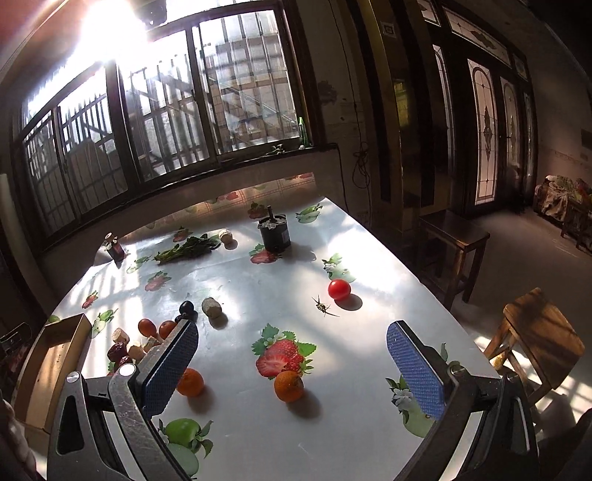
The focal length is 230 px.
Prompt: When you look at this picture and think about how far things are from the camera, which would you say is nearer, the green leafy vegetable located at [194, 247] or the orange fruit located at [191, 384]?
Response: The orange fruit.

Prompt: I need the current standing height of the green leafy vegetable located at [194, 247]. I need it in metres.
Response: 0.034 m.

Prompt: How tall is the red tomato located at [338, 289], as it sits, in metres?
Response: 0.025 m.

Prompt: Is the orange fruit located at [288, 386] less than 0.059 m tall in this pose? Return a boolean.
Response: True

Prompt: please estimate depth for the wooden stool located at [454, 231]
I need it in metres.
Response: 0.907 m.

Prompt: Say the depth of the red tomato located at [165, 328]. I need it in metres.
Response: 0.287 m.

